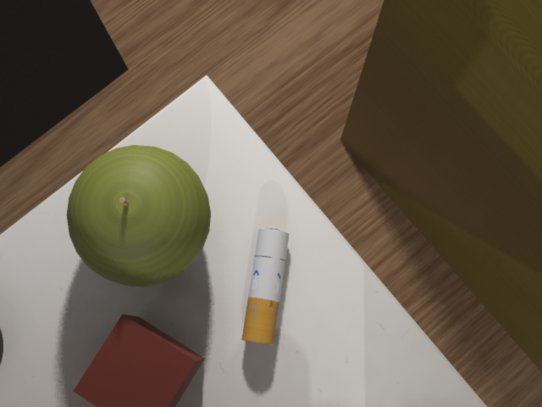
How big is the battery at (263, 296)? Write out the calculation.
Physical size ≈ 6.4 cm
Edge pixels: (257, 341), (274, 229)
Apparent size = √((274 - 257)² + (341 - 229)²) = 113 px
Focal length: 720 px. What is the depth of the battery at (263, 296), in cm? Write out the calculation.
Distance from the camera = focal length · physical size / apparent size = 720 · 6.4 / 113 = 40.8 cm
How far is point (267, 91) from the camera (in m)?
1.08
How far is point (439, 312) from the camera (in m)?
1.02
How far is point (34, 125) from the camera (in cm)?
103.0
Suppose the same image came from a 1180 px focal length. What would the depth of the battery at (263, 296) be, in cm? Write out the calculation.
Distance from the camera = focal length · physical size / apparent size = 1180 · 6.4 / 113 = 66.8 cm
